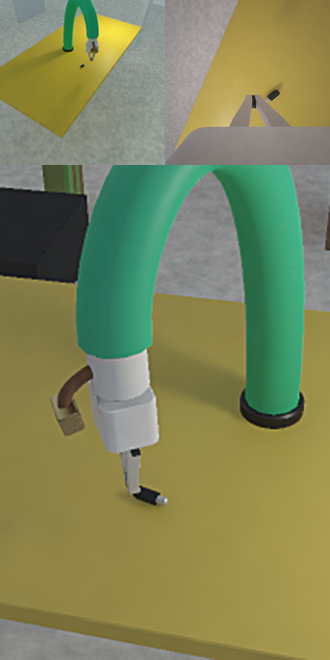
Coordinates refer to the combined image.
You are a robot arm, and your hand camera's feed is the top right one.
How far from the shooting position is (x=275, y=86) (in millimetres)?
208

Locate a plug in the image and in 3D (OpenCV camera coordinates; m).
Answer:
[272, 96], at (0.067, 0.036, 0.199)

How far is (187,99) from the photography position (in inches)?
50.84

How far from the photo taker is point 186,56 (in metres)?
1.079

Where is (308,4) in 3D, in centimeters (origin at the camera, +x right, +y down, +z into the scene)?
(12.8, -16.6, 15.4)

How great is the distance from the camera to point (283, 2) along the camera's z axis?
155mm

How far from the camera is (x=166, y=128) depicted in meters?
1.502

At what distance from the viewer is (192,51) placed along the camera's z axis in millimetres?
1054

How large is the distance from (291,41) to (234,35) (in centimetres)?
13.6

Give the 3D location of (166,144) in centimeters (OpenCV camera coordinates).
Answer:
(-181.7, 139.2, 164.1)

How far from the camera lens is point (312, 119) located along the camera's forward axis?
0.765ft

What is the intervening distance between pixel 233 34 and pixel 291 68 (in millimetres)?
170

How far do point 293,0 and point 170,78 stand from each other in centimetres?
172.4

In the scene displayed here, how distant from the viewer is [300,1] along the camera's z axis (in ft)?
0.502

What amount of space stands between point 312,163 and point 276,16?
0.226 meters
